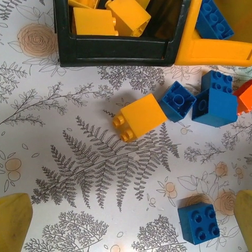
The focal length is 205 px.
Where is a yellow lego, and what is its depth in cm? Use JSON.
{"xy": [137, 118], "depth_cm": 19.3}
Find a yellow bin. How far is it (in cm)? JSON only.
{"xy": [221, 52], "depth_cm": 23.5}
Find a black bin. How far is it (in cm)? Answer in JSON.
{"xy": [116, 52], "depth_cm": 19.4}
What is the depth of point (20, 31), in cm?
21.0
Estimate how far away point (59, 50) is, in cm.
17.7
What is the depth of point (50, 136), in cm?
19.6
